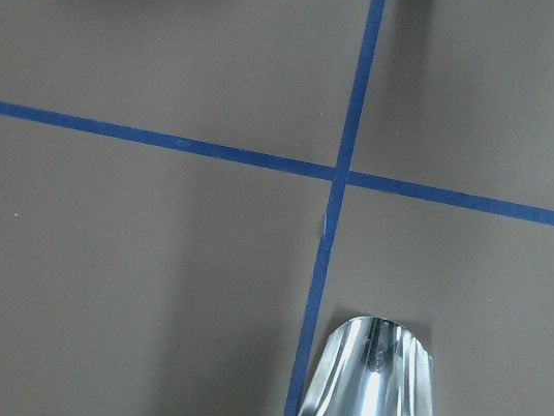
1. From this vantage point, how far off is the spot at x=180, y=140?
364 millimetres.
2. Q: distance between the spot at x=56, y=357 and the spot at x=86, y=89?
209 millimetres.
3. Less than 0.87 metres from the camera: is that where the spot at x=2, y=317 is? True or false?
True.
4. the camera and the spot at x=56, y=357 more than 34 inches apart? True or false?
False.
